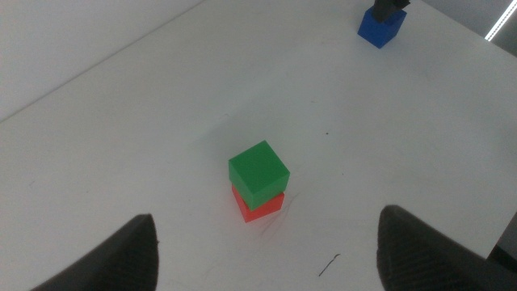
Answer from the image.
Question: how far till the fingertips are even with the green cube seen at [259, 172]
In inches, please.
Answer: ~10.6 inches

